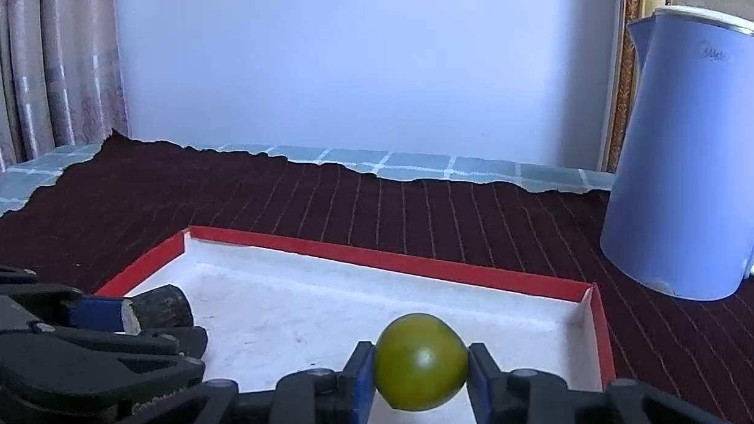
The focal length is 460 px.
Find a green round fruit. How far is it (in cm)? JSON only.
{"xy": [421, 359], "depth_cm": 12.7}
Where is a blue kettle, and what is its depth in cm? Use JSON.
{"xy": [692, 210], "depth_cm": 31.2}
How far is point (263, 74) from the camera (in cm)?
89.0
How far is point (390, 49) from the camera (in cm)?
79.9
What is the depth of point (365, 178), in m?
0.53
